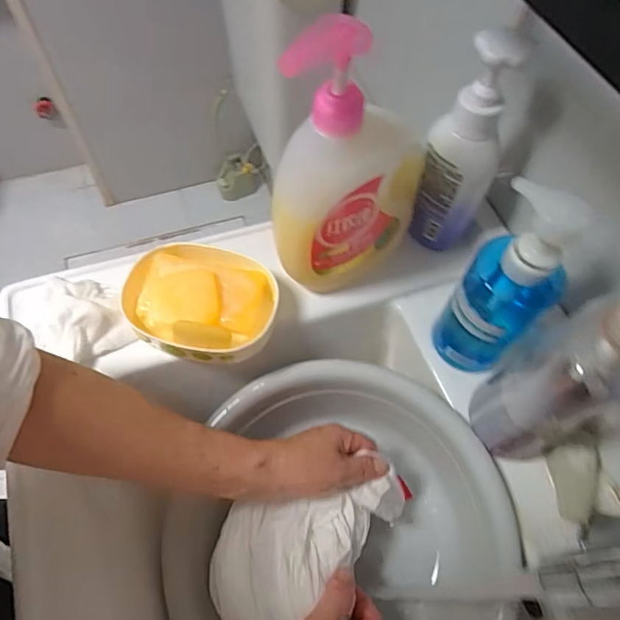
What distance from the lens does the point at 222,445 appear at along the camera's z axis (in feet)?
1.17

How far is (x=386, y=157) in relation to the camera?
35.1 centimetres

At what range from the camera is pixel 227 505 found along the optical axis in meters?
0.45

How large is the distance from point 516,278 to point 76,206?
169.4 centimetres

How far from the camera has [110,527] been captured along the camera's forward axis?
1.458ft

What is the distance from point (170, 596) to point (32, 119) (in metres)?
1.58

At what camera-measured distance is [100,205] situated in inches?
66.76

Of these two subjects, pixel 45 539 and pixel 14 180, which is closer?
pixel 45 539

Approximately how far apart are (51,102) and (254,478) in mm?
1551

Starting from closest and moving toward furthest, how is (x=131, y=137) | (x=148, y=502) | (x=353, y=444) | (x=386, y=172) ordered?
(x=386, y=172), (x=353, y=444), (x=148, y=502), (x=131, y=137)

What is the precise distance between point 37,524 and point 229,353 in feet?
0.76

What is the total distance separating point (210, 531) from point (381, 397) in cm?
20.3

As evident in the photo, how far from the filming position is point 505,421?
1.205ft

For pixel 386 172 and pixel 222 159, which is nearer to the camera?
pixel 386 172

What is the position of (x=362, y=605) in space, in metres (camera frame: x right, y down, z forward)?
(0.043, 0.239, 0.385)

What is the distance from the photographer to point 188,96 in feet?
4.81

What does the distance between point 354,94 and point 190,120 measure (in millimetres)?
1376

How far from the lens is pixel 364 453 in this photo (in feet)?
1.37

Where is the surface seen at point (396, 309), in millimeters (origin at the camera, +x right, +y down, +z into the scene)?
(87, 0, 477)

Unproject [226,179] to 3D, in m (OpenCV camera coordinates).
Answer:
(-0.290, -0.453, 1.651)

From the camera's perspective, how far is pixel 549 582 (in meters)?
0.23

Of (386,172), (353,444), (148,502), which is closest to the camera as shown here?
(386,172)

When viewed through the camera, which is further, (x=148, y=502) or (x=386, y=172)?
(x=148, y=502)
